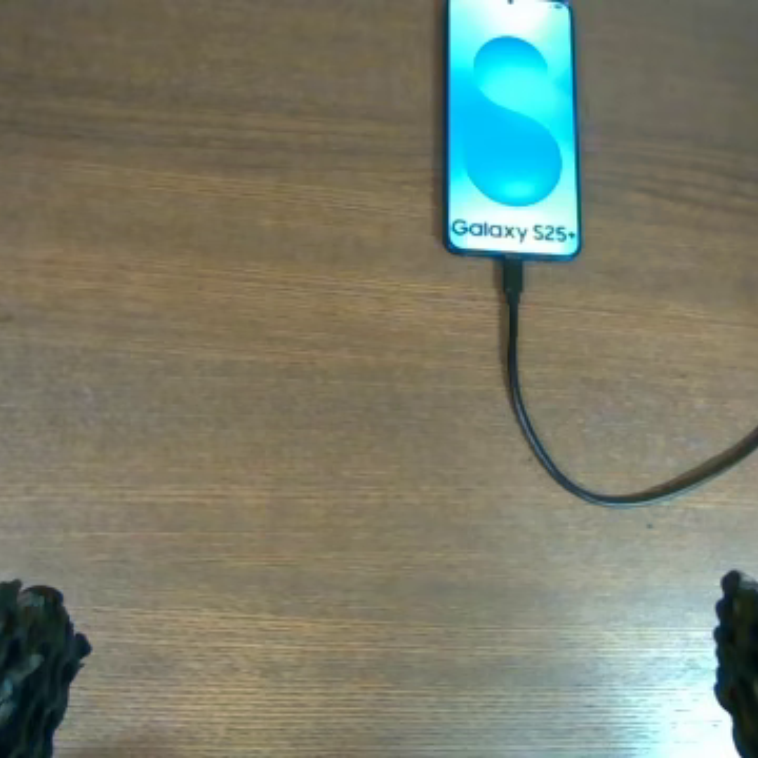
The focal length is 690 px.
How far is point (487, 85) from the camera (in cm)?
37.9
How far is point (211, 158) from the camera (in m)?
0.356
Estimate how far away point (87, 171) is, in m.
0.345
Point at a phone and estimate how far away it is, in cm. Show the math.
Location: (514, 207)
Opposite edges: (447, 130), (575, 130)
Span in the image = 575 − 447 = 128 px
True span ≈ 7.3 cm
Distance from the camera = focal length × true span / span in the image = 690 × 7.3 / 128 = 39.4 cm
